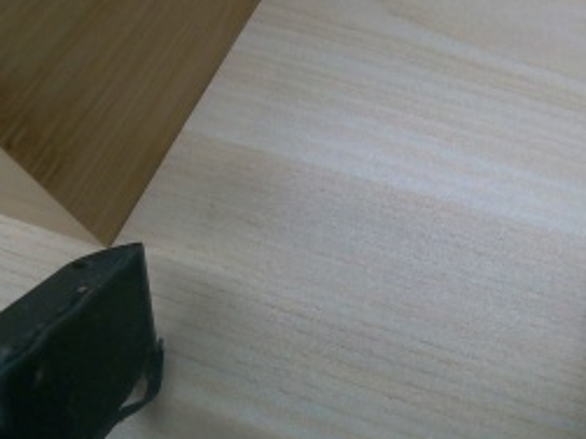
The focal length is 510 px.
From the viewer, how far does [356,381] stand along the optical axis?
93 mm

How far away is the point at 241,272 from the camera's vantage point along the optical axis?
0.347 feet

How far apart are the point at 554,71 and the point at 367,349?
8.6 centimetres

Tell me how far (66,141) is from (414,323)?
0.070 metres

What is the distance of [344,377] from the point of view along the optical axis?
9.3 centimetres

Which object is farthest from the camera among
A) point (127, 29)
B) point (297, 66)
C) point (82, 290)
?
point (297, 66)

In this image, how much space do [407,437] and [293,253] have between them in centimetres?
4.2

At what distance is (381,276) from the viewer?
0.334 feet

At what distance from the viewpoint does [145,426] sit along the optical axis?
0.307 ft

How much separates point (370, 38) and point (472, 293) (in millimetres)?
73

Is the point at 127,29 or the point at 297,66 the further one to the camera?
the point at 297,66

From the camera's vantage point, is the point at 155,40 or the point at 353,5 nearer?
the point at 155,40

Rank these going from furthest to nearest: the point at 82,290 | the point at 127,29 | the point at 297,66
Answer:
the point at 297,66 > the point at 127,29 > the point at 82,290

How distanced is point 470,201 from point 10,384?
0.088m

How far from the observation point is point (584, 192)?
106 millimetres

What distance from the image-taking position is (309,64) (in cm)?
13.1

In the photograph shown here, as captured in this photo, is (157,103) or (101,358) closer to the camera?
(101,358)

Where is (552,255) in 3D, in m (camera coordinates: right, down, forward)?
(0.054, 0.008, 0.100)

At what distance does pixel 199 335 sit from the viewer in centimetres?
10.0

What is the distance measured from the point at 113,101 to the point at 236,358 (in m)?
0.053

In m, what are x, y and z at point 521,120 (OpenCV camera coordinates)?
(0.055, -0.024, 0.116)

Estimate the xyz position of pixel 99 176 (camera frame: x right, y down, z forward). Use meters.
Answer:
(-0.036, -0.008, 0.101)

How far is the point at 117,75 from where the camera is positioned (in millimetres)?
98
